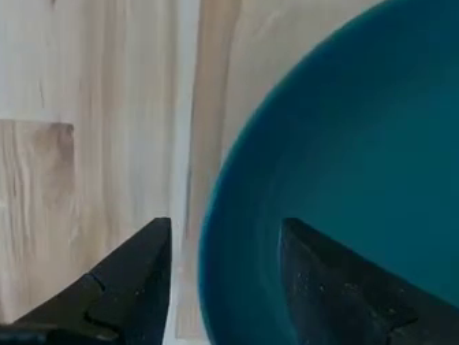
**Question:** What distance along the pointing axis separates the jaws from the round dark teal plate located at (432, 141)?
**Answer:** 6 cm

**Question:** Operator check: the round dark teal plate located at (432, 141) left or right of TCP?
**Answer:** right

